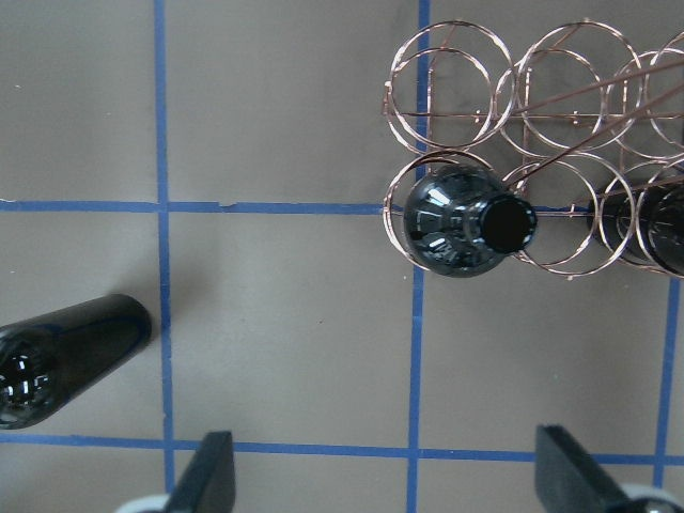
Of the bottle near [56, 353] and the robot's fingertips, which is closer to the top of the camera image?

The bottle near [56, 353].

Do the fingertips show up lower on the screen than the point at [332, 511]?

No.

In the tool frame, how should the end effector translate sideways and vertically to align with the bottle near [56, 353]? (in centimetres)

Left by 21.2 centimetres, then down by 2.5 centimetres.

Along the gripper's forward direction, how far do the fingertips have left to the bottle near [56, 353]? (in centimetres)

~17.9 centimetres.

